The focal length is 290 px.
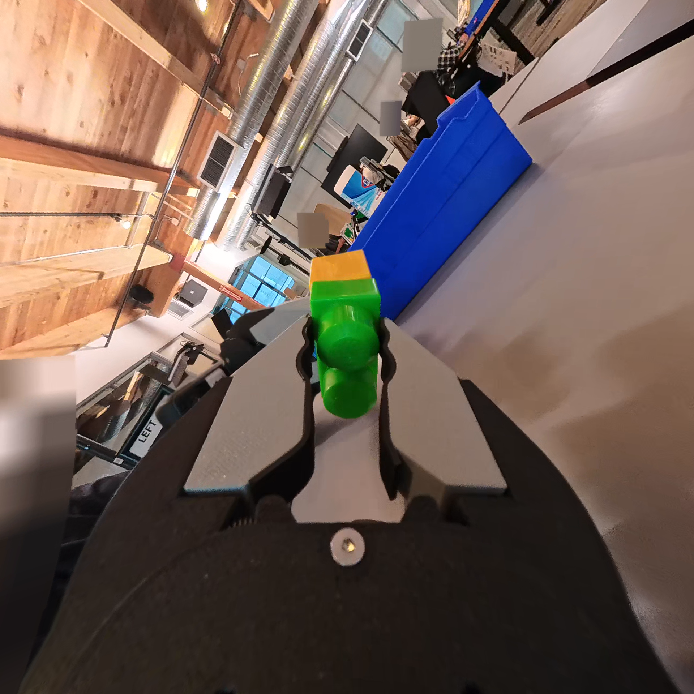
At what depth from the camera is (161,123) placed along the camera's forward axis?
360.6cm

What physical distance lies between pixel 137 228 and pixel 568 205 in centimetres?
542.0

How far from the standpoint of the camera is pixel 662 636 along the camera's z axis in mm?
86

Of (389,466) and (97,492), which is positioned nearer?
(389,466)

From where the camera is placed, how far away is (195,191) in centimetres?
443.7

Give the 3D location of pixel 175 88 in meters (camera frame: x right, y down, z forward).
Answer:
(-2.054, -3.095, 3.480)

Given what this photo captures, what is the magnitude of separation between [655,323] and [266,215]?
1.795m

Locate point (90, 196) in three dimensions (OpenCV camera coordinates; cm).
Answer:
(-289.6, -170.1, 328.3)

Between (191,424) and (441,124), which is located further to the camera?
(441,124)

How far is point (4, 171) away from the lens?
210.5cm

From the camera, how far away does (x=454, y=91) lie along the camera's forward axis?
11.779 ft

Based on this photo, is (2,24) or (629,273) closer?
(629,273)

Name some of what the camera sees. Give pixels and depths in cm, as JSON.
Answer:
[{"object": "blue plastic bin", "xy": [443, 210], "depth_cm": 35.2}, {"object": "orange block", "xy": [339, 271], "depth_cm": 15.0}, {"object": "green block", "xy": [347, 338], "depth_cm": 12.0}, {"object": "grey table", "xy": [563, 338], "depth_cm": 17.0}]

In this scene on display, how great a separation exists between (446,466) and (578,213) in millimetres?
246

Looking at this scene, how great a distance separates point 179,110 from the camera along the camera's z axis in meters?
3.731

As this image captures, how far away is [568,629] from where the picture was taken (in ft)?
0.135

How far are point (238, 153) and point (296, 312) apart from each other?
4.766 meters

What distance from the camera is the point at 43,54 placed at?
2.220 metres
